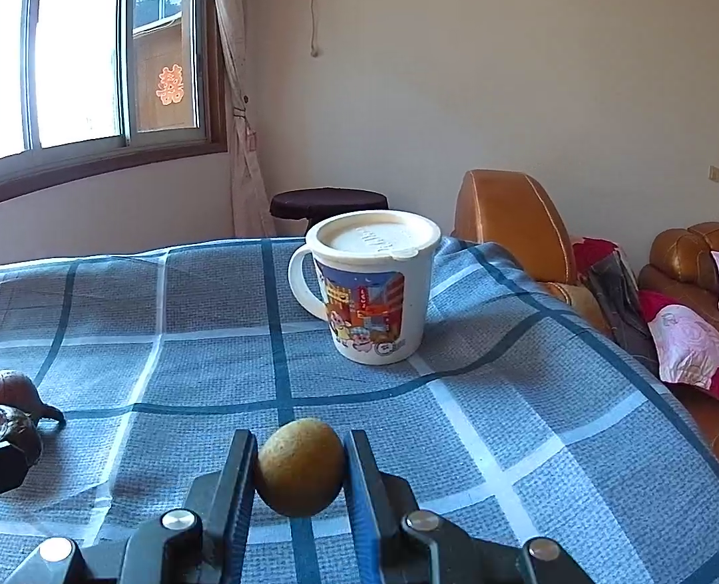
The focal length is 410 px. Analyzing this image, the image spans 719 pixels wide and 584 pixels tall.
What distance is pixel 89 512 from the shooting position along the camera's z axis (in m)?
0.15

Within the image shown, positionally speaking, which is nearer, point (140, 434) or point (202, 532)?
point (202, 532)

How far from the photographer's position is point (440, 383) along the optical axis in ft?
0.90

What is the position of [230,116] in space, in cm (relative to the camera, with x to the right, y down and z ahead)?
(-72.8, -107.0, 219.5)

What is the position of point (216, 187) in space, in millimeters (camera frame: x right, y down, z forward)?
(-808, -623, 2212)

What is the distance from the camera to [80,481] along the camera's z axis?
17.1cm

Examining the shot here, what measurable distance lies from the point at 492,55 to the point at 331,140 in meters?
1.11

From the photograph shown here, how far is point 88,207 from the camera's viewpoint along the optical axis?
1373mm

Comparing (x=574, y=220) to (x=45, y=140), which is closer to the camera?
(x=45, y=140)

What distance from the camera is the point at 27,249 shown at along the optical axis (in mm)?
1106

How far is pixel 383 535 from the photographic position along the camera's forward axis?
7.1 cm

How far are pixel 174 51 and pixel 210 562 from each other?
247.2 centimetres

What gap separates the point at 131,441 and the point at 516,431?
0.23 metres

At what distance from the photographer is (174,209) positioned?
6.264 ft

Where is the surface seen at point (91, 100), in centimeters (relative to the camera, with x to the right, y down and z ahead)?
(-113.1, -89.9, 138.4)

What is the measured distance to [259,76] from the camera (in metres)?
2.31

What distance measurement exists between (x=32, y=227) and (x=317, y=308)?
4.527 feet

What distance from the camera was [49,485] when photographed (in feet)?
0.54

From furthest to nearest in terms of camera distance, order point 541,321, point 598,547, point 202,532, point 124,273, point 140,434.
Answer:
point 124,273
point 541,321
point 140,434
point 598,547
point 202,532

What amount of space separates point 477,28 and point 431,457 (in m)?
2.41

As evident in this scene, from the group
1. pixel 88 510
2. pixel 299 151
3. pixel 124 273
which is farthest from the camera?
pixel 299 151

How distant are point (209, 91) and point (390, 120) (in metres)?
1.05

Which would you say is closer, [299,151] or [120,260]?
[120,260]
